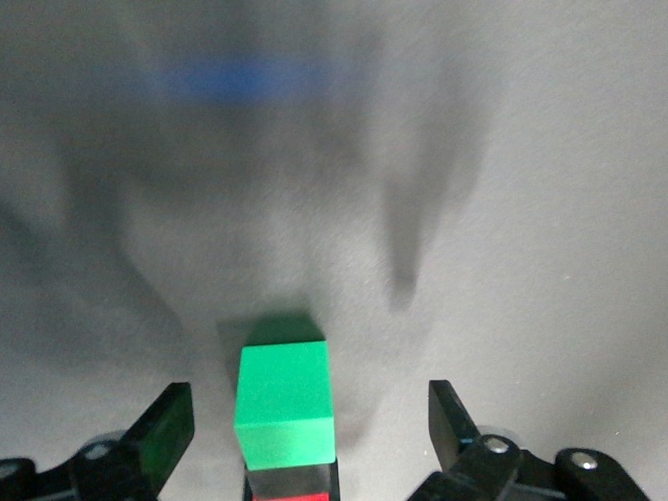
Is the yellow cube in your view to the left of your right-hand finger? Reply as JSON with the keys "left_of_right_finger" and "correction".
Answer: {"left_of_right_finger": true, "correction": "The cube is green, not yellow."}
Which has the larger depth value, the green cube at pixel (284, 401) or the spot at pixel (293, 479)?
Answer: the spot at pixel (293, 479)
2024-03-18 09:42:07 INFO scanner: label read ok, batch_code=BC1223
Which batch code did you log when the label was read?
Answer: The logged batch code is BC1223.
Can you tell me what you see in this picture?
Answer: I see a green cube with something dark and a bit of red below it at the bottom edge, between my two black gripper fingers, over a pale grey surface with soft shadows and a blurry blue patch near the top.
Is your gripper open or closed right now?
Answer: My gripper is open.
